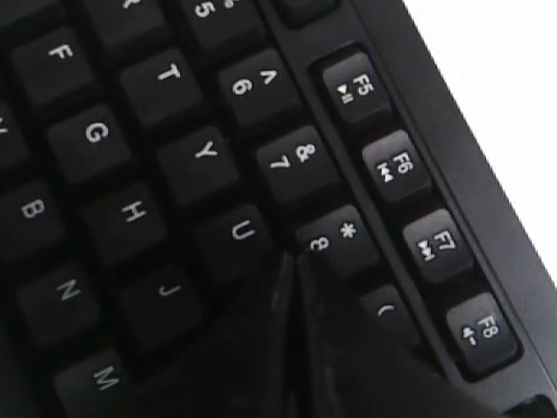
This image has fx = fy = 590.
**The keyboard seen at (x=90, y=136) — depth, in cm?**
Its depth is about 12.9 cm.

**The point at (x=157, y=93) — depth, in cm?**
Its depth is about 12.9 cm.

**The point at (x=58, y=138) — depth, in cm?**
Its depth is about 12.9 cm.

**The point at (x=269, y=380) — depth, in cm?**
Its depth is about 7.1 cm.

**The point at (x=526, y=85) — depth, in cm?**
Its depth is about 15.7 cm.

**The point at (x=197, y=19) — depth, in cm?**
Its depth is about 13.0 cm.

